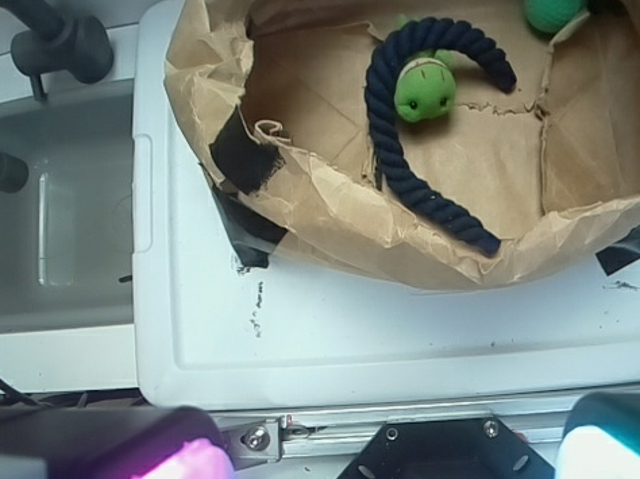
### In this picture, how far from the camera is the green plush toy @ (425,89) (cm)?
25.5 cm

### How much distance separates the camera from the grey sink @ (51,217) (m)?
0.378 m

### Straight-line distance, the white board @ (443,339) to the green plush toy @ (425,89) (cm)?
15.2 cm

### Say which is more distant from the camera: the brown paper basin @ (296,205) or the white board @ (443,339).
The white board

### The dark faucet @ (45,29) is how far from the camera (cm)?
28.1 cm

